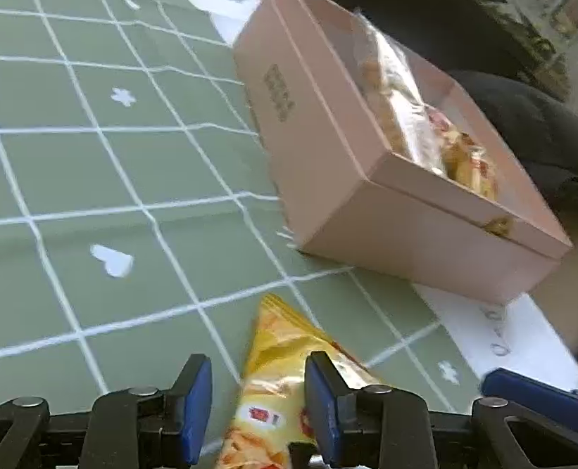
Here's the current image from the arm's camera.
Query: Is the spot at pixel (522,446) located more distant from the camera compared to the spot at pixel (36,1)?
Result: No.
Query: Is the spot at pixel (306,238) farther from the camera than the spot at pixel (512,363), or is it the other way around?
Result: The spot at pixel (512,363).
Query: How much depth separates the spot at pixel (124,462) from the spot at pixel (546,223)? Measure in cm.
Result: 27.3 centimeters.
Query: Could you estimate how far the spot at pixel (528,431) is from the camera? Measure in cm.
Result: 8.4 centimeters.
